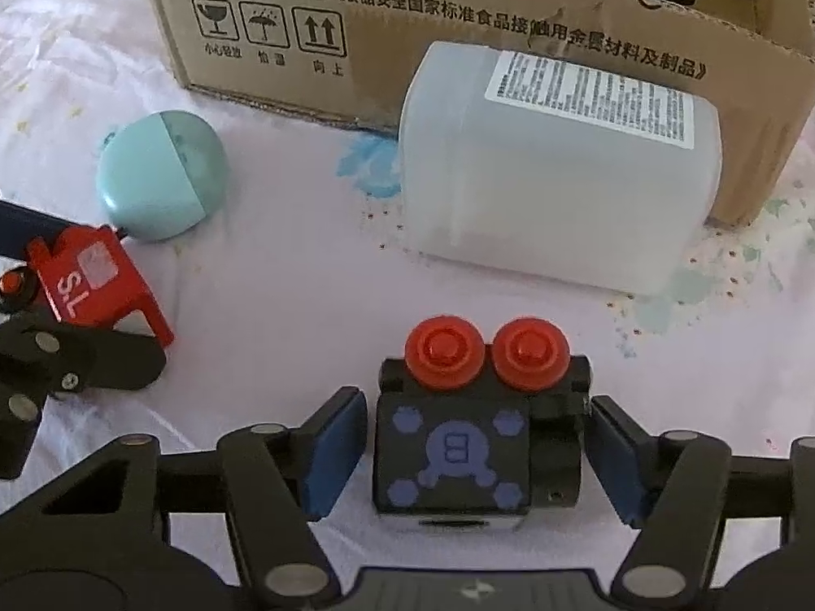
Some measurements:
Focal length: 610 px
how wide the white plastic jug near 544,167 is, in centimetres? 8.3 cm.
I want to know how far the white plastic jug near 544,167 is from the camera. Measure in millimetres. 152 mm.
